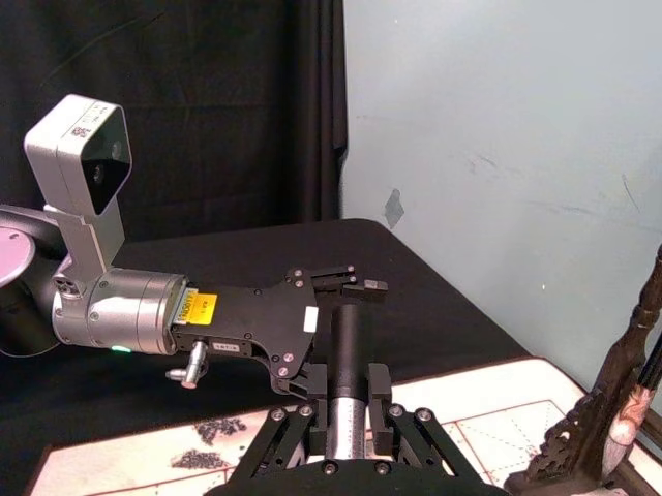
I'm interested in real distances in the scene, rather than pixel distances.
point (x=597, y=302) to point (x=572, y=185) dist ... 4.3 in
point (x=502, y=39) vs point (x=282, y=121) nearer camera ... point (x=502, y=39)
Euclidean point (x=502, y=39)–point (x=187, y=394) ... 19.1 in
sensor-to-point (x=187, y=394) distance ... 15.4 in
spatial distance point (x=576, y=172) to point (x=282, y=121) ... 25.0 in
